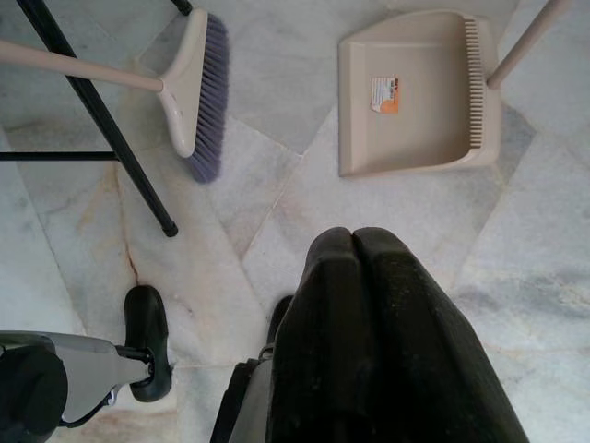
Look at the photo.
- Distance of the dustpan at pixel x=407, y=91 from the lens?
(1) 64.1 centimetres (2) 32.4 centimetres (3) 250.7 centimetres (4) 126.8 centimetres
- 1
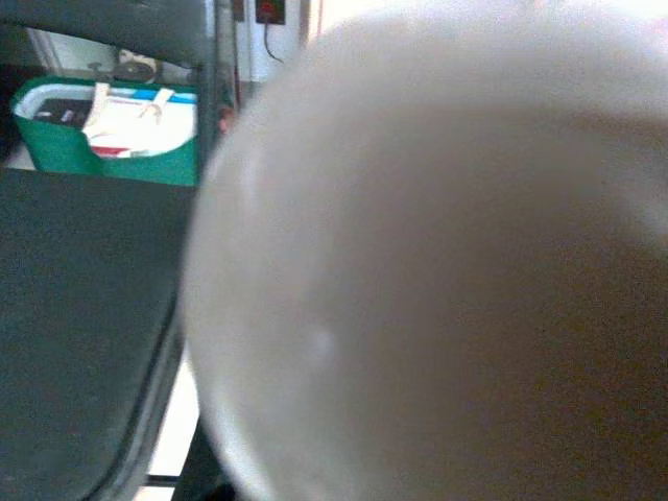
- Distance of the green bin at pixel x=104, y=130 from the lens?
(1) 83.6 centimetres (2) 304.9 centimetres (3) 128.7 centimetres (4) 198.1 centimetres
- 1
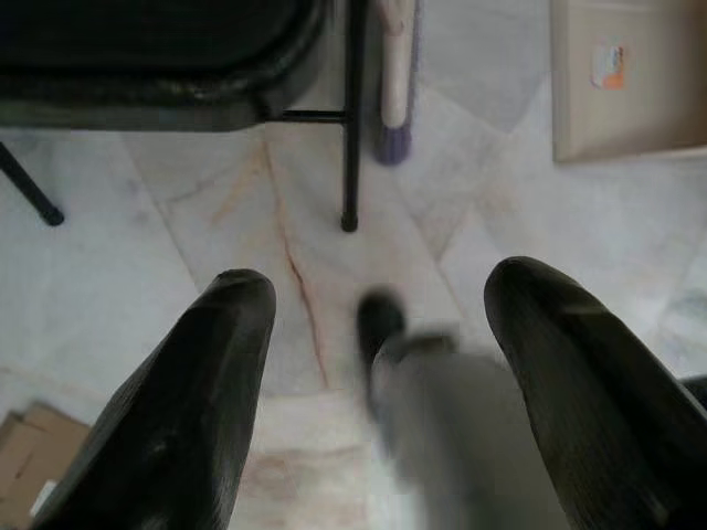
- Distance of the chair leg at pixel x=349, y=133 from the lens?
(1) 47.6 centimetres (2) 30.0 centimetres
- 1
